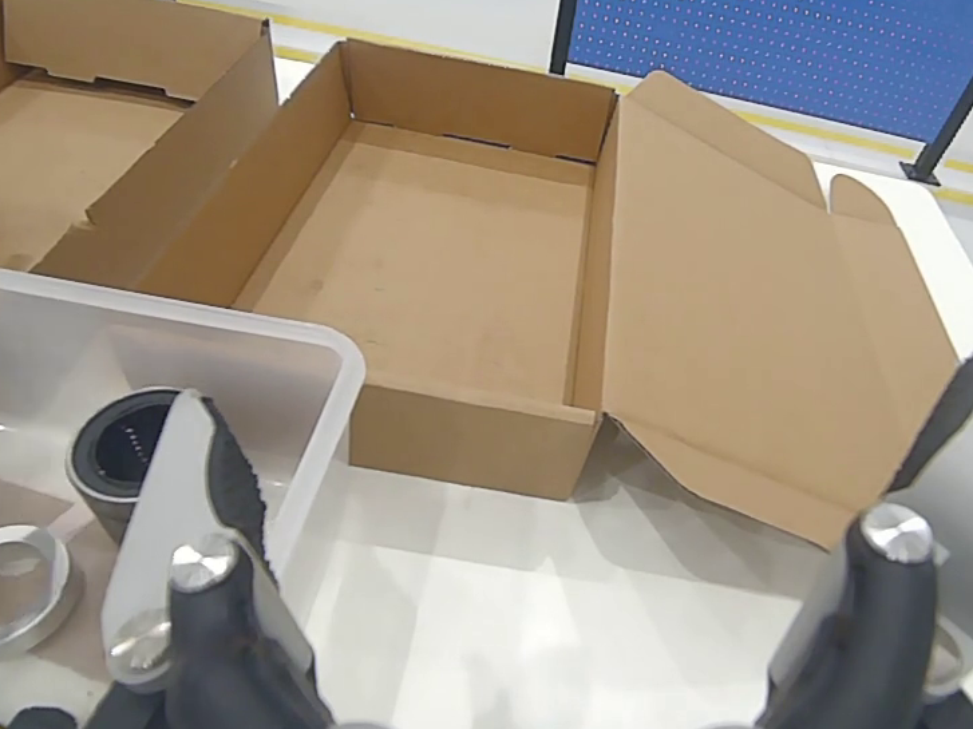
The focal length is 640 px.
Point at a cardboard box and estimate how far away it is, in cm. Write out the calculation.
Location: (532, 254)
Edge pixels: (102, 199), (950, 345)
Size in the image = √((950 - 102)² + (345 - 199)²) = 860 px
Actual size ≈ 52.8 cm
Depth = focal length · actual size / size in the image = 640 · 52.8 / 860 = 39.3 cm
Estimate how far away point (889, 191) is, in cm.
57.2
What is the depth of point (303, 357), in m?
0.239
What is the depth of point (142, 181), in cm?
34.4
